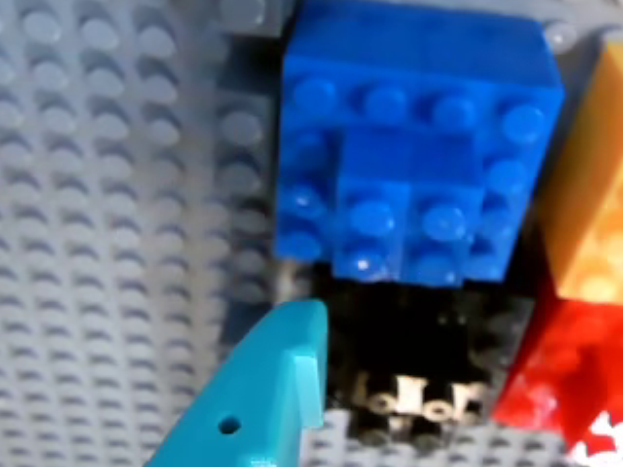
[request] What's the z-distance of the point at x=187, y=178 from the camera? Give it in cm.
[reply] 10.9 cm.
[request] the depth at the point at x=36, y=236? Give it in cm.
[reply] 12.1 cm.
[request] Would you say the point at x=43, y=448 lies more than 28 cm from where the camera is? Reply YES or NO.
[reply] NO.
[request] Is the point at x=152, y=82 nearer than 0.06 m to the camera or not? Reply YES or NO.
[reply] NO.
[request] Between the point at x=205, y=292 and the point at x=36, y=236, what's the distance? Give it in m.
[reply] 0.030 m.
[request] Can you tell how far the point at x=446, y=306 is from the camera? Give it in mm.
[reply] 97 mm.
